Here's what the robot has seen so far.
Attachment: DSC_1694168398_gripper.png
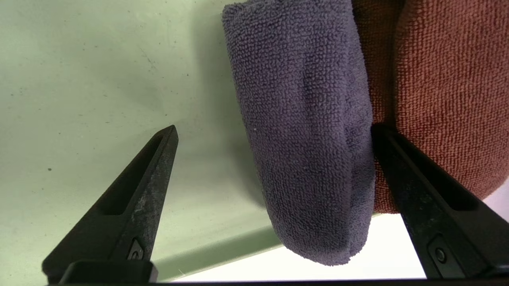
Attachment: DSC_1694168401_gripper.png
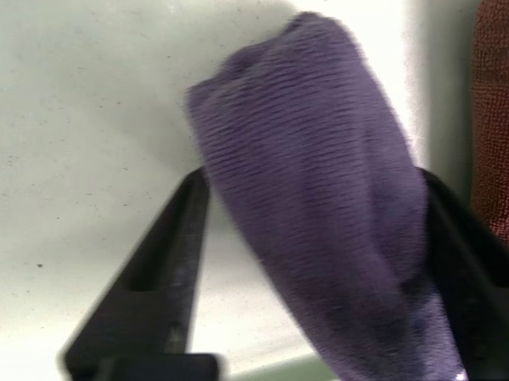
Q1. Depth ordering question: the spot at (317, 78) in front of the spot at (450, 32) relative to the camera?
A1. Yes

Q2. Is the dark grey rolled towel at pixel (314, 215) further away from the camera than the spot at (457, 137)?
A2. No

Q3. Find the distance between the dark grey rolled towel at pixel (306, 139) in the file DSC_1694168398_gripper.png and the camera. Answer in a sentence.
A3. The dark grey rolled towel at pixel (306, 139) in the file DSC_1694168398_gripper.png is at a depth of 9.2 cm.

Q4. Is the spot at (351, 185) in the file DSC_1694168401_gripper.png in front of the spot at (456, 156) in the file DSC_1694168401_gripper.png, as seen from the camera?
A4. Yes

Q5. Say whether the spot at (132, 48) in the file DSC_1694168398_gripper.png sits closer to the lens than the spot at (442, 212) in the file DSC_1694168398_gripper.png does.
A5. No

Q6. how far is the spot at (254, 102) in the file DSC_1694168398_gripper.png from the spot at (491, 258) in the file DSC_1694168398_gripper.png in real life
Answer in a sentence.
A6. The distance of the spot at (491, 258) in the file DSC_1694168398_gripper.png from the spot at (254, 102) in the file DSC_1694168398_gripper.png is about 7.7 cm.

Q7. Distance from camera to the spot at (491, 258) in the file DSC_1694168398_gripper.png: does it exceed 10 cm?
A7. No

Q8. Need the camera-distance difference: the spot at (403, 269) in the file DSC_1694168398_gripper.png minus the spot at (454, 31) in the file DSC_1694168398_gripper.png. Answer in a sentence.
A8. How much farther the spot at (403, 269) in the file DSC_1694168398_gripper.png is than the spot at (454, 31) in the file DSC_1694168398_gripper.png from the camera: 11.5 cm.

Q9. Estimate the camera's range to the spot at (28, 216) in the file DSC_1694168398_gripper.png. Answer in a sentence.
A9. The range from the camera to the spot at (28, 216) in the file DSC_1694168398_gripper.png is 14.0 cm.

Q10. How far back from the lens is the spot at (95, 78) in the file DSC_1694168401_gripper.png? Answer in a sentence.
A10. As far as I can tell, the spot at (95, 78) in the file DSC_1694168401_gripper.png is 11.1 cm from the camera.

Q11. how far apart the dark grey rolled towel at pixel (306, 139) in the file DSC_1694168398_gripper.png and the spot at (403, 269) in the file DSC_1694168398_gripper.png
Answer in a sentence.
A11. The straight-line distance between the dark grey rolled towel at pixel (306, 139) in the file DSC_1694168398_gripper.png and the spot at (403, 269) in the file DSC_1694168398_gripper.png is 17.7 cm.

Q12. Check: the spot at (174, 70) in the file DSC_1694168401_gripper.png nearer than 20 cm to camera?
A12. Yes

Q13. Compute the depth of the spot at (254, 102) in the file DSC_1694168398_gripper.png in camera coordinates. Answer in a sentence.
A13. The distance between the lens and the spot at (254, 102) in the file DSC_1694168398_gripper.png is 9.3 cm.

